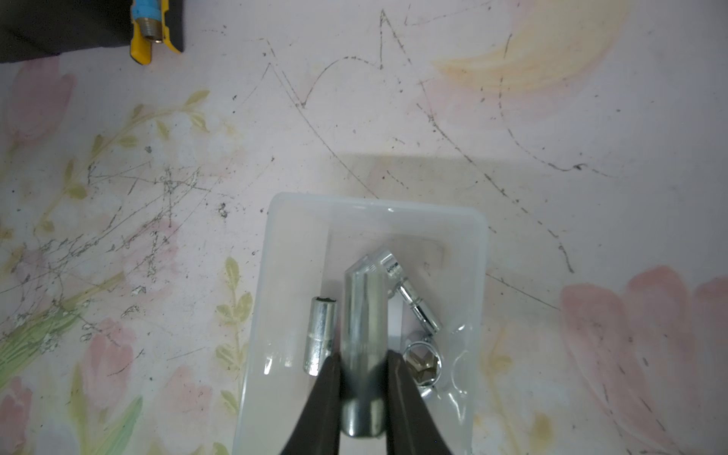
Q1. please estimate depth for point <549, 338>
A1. 16.5 centimeters

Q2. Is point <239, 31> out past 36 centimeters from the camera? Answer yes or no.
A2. No

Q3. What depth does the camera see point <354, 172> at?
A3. 20.7 centimeters

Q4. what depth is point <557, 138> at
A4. 17.7 centimeters

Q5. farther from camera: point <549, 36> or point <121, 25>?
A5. Point <121, 25>

